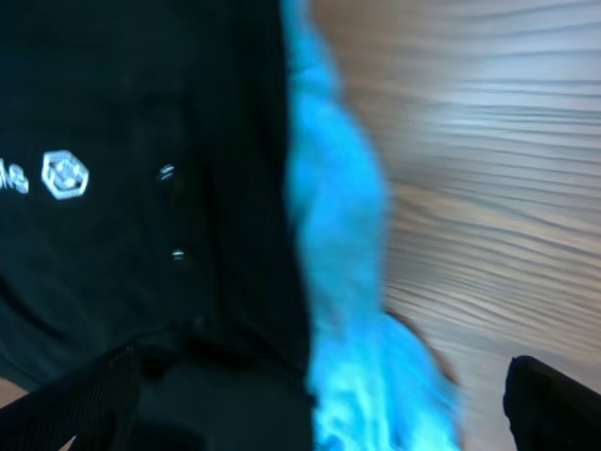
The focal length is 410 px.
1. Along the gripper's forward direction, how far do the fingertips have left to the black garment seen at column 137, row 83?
0.121 m
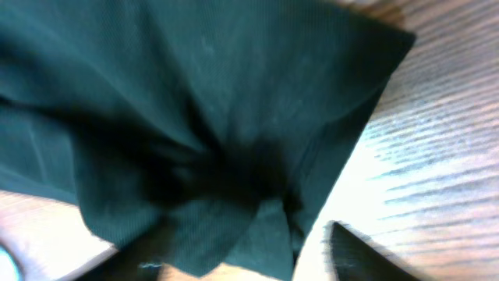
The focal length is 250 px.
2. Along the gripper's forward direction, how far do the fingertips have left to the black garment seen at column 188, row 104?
0.049 m
